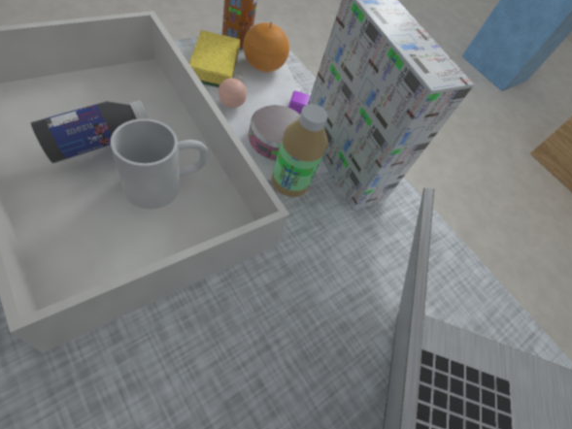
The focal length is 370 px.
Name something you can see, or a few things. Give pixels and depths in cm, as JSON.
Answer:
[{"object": "sponge", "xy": [215, 57], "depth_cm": 58.4}, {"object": "can", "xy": [270, 128], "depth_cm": 51.8}, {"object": "bottle", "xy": [84, 128], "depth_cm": 41.8}]

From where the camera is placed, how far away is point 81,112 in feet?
1.383

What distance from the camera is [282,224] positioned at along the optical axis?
1.364 ft

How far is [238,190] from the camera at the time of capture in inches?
19.15

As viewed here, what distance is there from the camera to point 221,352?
385mm

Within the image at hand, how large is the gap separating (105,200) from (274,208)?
205mm

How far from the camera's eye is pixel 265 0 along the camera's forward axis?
200.7cm

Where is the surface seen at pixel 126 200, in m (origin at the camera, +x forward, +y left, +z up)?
(0.452, 0.192, 0.017)

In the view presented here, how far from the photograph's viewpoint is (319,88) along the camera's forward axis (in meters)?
0.512

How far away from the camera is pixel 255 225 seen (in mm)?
386

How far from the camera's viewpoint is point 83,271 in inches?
15.65

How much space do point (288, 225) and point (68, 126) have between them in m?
0.276

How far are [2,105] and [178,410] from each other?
441 mm

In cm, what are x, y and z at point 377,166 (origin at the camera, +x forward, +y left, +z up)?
(44.0, -11.0, 5.8)

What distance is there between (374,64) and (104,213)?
35.0 centimetres
